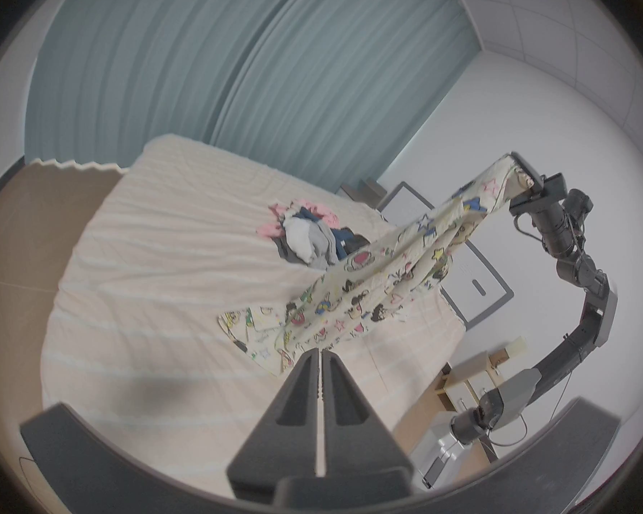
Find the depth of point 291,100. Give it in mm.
1066 millimeters
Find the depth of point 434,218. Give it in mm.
230 millimeters
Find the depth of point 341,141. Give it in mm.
1493 millimeters
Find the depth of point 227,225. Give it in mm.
545 millimeters
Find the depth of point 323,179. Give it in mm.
1745 millimeters
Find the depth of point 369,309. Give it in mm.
301 millimeters
